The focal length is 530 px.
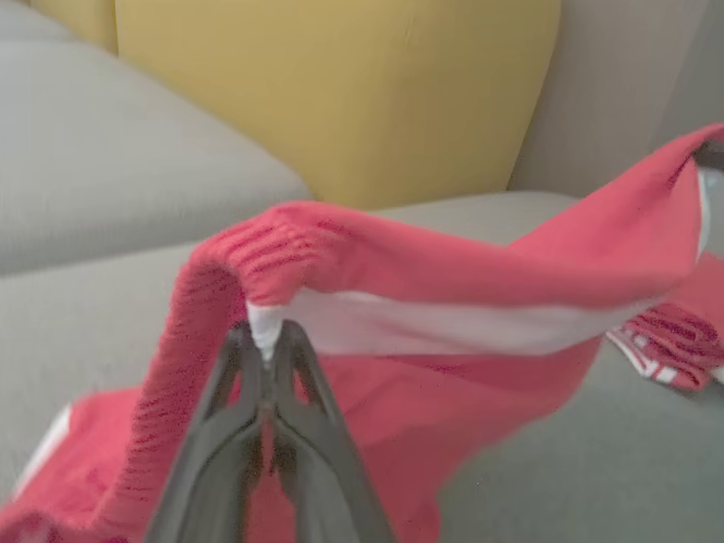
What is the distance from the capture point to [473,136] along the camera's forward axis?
2.540ft

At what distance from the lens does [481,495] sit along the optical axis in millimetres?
279

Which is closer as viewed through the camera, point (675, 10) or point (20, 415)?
point (20, 415)

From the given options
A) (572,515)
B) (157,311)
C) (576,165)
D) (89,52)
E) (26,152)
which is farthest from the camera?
(89,52)

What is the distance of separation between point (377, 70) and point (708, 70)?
1.460ft

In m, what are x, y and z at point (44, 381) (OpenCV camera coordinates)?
(-0.181, 0.063, 0.277)

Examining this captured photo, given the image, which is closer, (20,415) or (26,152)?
(20,415)

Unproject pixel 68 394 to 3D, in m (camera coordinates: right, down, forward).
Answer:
(-0.163, 0.069, 0.271)

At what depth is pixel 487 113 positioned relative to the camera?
77.1 centimetres

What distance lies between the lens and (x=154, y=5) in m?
1.15

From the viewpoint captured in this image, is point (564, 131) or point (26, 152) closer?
point (26, 152)

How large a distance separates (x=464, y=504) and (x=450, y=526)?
0.02 m

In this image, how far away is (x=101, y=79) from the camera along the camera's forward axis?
0.97 m

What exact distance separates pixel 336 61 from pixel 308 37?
0.244 feet

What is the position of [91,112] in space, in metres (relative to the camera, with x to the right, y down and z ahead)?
(-0.410, -0.246, 0.763)

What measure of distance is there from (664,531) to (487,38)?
58.7 centimetres

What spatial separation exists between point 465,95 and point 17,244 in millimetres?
567

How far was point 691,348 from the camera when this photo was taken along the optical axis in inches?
15.51

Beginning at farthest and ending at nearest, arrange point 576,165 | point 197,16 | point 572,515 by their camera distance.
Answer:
1. point 197,16
2. point 576,165
3. point 572,515

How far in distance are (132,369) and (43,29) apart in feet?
5.46

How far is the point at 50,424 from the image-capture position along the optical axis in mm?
251

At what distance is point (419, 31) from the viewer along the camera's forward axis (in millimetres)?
652

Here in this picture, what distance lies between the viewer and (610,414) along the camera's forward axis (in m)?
0.35
